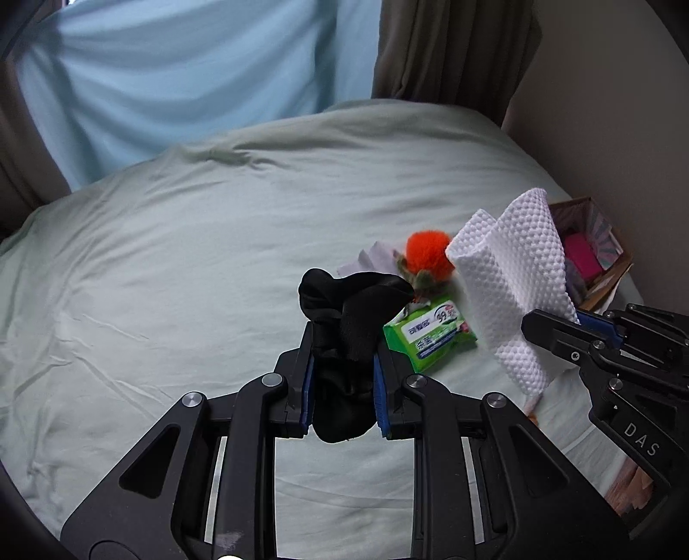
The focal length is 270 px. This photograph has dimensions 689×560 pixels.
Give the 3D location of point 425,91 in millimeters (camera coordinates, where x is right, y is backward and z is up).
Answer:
(236, -618, 510)

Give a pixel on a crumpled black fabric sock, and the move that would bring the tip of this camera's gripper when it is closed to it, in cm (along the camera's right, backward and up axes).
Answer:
(351,319), offset (0.3, 2.2, 1.3)

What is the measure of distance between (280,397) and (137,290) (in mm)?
359

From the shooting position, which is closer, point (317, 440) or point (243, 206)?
point (317, 440)

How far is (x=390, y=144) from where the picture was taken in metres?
0.520

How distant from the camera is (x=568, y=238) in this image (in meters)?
0.352

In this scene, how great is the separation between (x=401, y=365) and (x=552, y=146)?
91.9 centimetres

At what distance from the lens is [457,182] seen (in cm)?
46.9

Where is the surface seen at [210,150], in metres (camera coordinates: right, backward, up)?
(-0.277, -0.462, 0.243)

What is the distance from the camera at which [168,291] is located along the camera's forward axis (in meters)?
0.303

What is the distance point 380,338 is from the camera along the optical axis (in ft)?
0.347

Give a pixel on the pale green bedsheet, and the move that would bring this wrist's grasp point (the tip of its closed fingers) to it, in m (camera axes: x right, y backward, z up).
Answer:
(172,267), offset (-0.246, -0.195, 0.034)

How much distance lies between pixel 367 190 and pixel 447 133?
12.68 inches

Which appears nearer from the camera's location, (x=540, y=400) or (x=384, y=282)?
(x=384, y=282)

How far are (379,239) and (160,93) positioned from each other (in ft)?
2.473

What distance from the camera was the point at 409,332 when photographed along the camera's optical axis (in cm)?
27.7

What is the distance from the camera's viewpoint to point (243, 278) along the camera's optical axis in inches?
12.81

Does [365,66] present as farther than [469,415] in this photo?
Yes

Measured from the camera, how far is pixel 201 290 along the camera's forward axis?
30.9 cm
